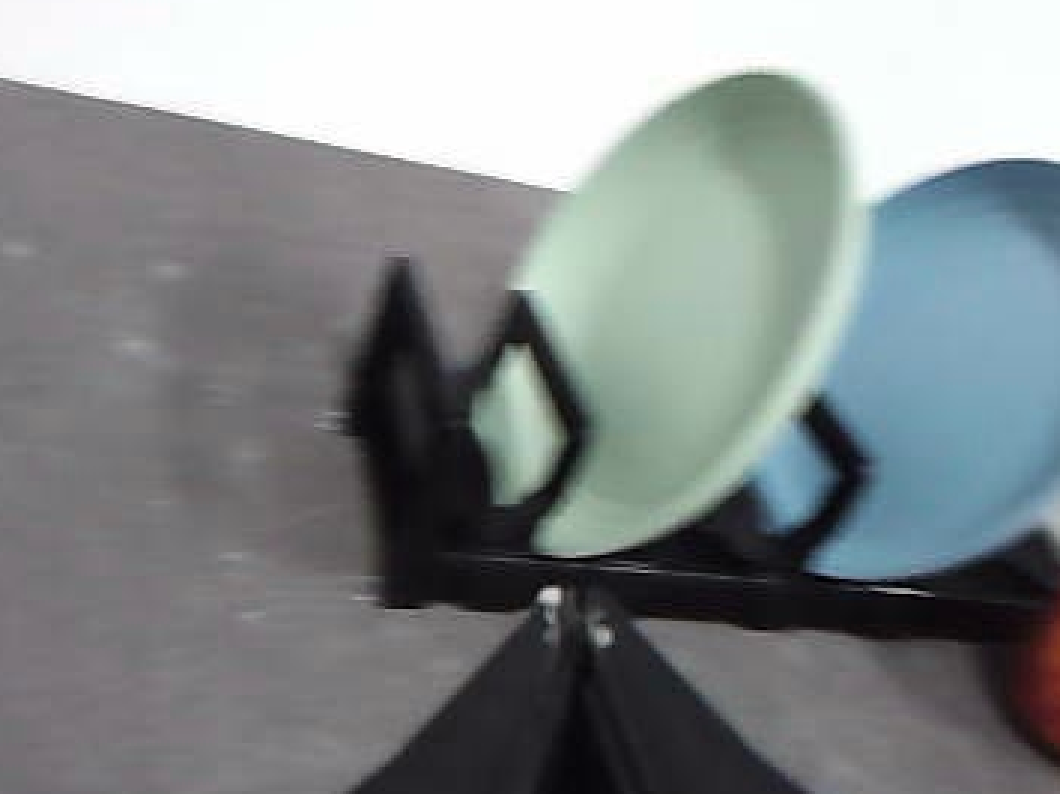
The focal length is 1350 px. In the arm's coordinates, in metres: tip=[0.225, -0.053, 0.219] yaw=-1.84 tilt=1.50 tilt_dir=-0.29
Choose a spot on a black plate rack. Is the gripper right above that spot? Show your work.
Black plate rack: at (419, 455)
Spot straight below the gripper: below the picture
Offset right in the picture ≈ -0.007 m
Offset up in the picture ≈ 0.305 m
Picture right, in the arm's axes = (cos(yaw), sin(yaw)) = (cos(-1.84), sin(-1.84)) = (-0.266, -0.964)
Picture up, in the arm's axes = (-sin(yaw), cos(yaw)) = (0.964, -0.266)
Move = offset right × picture right + offset up × picture up = -0.007 × (-0.266, -0.964) + 0.305 × (0.964, -0.266) = (0.296, -0.074) m
New position = tip + move = (0.225, -0.053) + (0.296, -0.074) = (0.521, -0.127) m
Length of the move = √(0.296² + (-0.074)²) = 0.305 m
Lined up (within 0.02 m)? 0.305 ≥ 0.02, so no
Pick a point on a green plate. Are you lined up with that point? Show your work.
Green plate: at (694, 311)
Spot straight below the gripper: below the picture
Offset right in the picture ≈ 0.079 m
Offset up in the picture ≈ 0.383 m
Picture right, in the arm's axes = (cos(yaw), sin(yaw)) = (cos(-1.84), sin(-1.84)) = (-0.266, -0.964)
Picture up, in the arm's axes = (-sin(yaw), cos(yaw)) = (0.964, -0.266)
Move = offset right × picture right + offset up × picture up = 0.079 × (-0.266, -0.964) + 0.383 × (0.964, -0.266) = (0.348, -0.178) m
New position = tip + move = (0.225, -0.053) + (0.348, -0.178) = (0.573, -0.231) m
Length of the move = √(0.348² + (-0.178)²) = 0.391 m
Lined up (within 0.02 m)? 0.391 ≥ 0.02, so no
